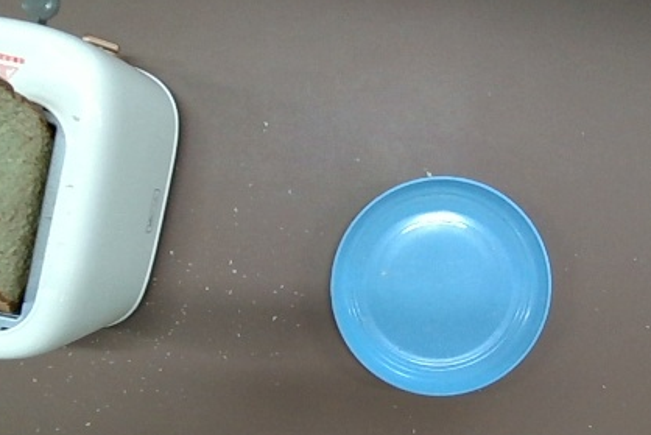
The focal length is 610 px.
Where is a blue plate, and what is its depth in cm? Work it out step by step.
Location: (443, 272)
Edge pixels: (332, 286), (550, 286)
Size in pixels = 550 - 332 = 218 px
Actual size ≈ 19.7 cm
Distance from the camera = focal length * actual size / size in pixels = 610 * 19.7 / 218 = 55.1 cm
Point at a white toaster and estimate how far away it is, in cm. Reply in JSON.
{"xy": [114, 116], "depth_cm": 40.2}
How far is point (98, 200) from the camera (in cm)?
40.3
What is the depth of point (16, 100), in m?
0.348
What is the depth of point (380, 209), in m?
0.541
